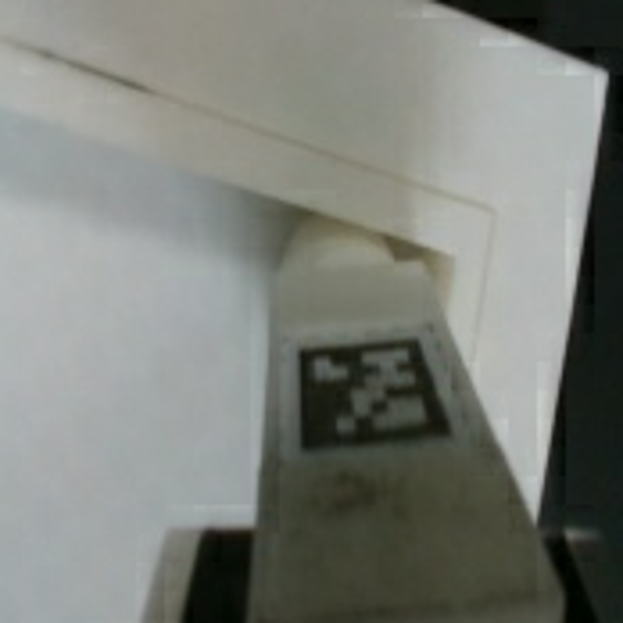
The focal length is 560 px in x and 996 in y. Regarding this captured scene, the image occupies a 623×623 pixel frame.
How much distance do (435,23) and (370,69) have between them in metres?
0.014

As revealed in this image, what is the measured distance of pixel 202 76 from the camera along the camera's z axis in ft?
0.351

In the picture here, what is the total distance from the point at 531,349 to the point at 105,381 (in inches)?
3.99

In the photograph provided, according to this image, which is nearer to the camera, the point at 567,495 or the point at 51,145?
the point at 51,145

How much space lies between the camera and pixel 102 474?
0.484 ft

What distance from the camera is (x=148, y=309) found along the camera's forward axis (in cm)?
14.2

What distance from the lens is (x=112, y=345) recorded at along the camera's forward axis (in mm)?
142

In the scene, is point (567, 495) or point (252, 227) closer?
point (252, 227)

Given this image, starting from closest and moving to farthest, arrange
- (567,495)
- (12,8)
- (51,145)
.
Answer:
(12,8) → (51,145) → (567,495)

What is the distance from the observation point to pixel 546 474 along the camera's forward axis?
0.159 m

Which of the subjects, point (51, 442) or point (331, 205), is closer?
point (331, 205)

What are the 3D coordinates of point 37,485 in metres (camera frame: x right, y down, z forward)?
(-0.068, 0.024, 0.147)

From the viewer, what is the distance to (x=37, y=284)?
13.8cm

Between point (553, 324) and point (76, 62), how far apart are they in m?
0.101

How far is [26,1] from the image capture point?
0.336 ft

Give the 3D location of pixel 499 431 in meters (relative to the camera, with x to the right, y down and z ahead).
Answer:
(0.042, 0.015, 0.125)

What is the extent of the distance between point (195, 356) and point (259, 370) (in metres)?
0.016

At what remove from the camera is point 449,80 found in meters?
0.111

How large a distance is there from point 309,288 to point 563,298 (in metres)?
0.059

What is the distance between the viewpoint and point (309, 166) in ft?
0.366

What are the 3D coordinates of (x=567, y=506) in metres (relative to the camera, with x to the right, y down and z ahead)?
(0.074, 0.032, 0.162)

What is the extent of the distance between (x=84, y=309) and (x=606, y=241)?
0.444ft

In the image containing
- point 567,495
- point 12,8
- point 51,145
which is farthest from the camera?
point 567,495
